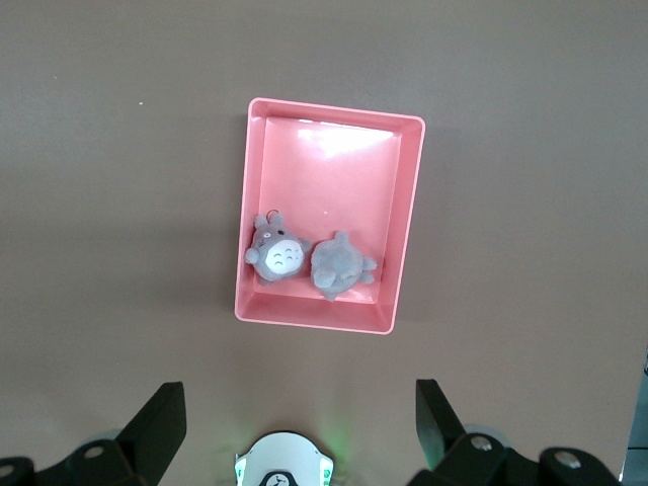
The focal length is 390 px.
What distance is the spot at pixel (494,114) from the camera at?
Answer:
That's 62.6 centimetres.
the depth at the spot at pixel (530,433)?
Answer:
76.0 centimetres or so.
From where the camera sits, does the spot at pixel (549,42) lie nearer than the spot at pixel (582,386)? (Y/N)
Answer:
Y.
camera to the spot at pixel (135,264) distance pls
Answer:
Close to 67.5 centimetres.
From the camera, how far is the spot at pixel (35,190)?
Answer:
I'd say 64.4 centimetres.
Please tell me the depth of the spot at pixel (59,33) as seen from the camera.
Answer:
Its depth is about 59.2 centimetres.
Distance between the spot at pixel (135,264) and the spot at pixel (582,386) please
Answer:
Approximately 85.4 centimetres.
